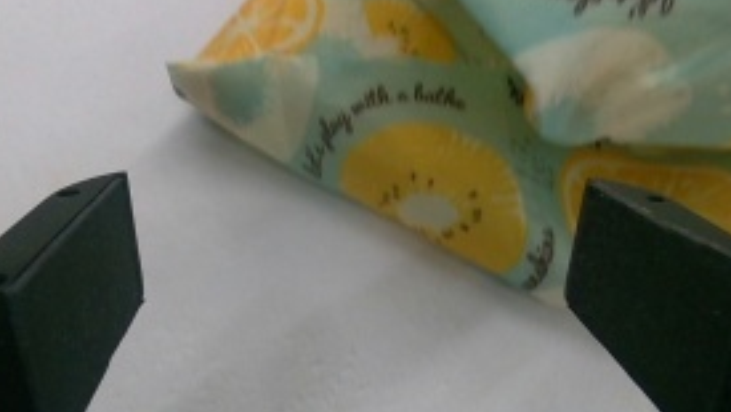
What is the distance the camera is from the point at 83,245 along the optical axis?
81 mm

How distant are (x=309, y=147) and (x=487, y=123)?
4.6cm

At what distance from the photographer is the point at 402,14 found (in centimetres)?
16.7

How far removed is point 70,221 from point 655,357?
87 mm

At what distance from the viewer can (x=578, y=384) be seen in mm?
147

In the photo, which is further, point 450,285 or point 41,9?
point 41,9

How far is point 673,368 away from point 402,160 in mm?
81

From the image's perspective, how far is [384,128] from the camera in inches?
5.89

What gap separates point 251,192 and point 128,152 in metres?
0.04

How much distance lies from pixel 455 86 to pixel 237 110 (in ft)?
0.19

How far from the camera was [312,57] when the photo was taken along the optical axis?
0.509ft

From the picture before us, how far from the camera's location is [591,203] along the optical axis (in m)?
0.10

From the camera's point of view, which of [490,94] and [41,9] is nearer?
[490,94]

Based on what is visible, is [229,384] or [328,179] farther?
[328,179]

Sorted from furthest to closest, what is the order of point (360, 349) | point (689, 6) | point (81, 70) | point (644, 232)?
point (81, 70) > point (360, 349) > point (689, 6) > point (644, 232)

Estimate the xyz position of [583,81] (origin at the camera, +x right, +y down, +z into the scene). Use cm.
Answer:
(4.2, -2.5, 11.8)

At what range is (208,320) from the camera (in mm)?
145

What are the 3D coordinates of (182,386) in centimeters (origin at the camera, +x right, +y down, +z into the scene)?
(-4.4, 4.4, 13.5)

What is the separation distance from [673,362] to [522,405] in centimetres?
6.4

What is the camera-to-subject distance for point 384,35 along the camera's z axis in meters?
0.16

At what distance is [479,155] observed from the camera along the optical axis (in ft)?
0.48

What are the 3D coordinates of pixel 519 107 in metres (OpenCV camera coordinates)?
(0.039, -0.025, 0.154)

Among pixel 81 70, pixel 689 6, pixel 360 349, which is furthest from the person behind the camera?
pixel 81 70
